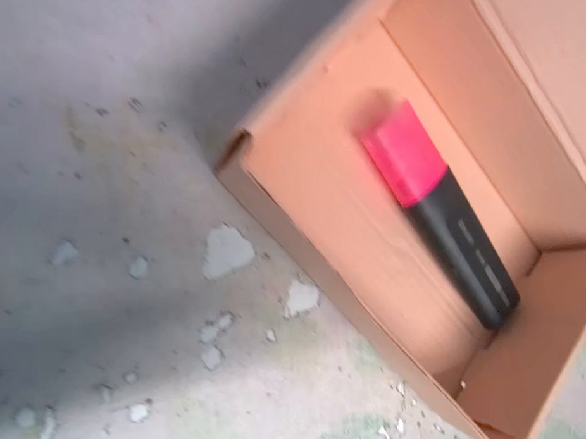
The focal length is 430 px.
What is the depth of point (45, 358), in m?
0.139
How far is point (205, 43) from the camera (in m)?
0.158
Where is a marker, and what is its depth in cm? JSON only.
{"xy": [399, 145], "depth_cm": 17.4}
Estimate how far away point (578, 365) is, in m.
0.242
